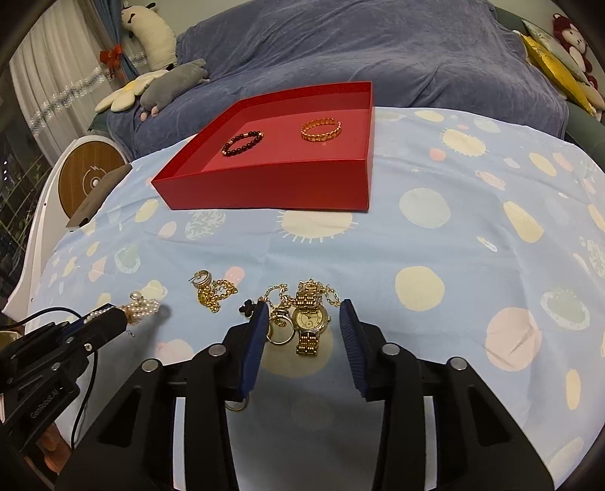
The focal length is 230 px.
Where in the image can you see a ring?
[238, 405]

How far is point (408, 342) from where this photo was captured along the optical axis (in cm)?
11.8

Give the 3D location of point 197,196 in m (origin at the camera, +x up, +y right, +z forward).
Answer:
(0.052, -0.112, 0.226)

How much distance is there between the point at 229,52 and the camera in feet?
3.145

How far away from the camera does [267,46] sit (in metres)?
0.844

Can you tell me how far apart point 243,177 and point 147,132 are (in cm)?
110.7

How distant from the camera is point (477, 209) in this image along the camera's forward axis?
0.528 feet

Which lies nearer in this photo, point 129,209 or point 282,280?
point 282,280

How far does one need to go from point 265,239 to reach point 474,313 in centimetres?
16.8

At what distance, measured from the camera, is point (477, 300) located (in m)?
0.119

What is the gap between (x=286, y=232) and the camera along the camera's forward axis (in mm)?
190

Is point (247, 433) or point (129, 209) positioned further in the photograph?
point (129, 209)

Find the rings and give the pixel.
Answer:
(280, 332)

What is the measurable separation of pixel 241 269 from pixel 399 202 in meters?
0.143

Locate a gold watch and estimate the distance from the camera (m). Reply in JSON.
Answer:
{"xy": [310, 320], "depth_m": 0.140}

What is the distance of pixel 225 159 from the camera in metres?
0.306

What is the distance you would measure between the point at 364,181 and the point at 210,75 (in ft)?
4.690

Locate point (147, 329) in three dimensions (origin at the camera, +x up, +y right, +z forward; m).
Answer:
(-0.073, -0.134, 0.159)

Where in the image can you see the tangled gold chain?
[280, 298]

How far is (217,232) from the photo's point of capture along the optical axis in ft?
0.697

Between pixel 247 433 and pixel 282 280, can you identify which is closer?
pixel 247 433
